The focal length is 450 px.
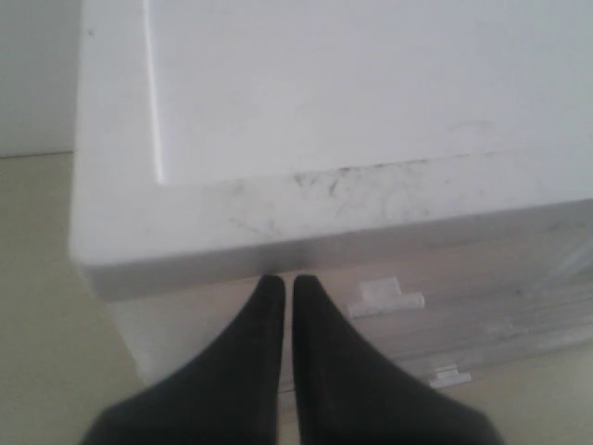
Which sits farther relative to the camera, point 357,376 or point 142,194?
point 142,194

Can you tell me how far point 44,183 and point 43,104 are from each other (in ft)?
0.230

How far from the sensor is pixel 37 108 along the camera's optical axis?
363 mm

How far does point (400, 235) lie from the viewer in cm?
11.9

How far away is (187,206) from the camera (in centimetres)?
10.9

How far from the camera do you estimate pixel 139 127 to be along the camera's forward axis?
121mm

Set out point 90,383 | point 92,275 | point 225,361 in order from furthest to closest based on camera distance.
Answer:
1. point 90,383
2. point 92,275
3. point 225,361

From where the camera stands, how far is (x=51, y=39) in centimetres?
31.9

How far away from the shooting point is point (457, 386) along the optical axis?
0.316m

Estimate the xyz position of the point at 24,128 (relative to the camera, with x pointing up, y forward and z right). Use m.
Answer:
(0.060, 0.375, -0.220)

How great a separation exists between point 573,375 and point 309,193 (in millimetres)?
314

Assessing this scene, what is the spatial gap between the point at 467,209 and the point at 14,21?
31.7 centimetres

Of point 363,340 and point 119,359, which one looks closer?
point 363,340

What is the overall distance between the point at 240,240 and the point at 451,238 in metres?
0.061

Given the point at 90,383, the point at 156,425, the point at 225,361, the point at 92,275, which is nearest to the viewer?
the point at 156,425

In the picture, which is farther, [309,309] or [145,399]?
[309,309]

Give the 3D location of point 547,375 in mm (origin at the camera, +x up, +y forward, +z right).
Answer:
(-122, 326, 178)

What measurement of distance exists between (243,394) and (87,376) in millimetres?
291

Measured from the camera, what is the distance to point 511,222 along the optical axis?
128 mm

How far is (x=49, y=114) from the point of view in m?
0.369

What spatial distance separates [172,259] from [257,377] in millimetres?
44

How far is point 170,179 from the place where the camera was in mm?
114

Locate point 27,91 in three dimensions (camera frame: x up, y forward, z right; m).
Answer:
(0.084, 0.348, -0.202)
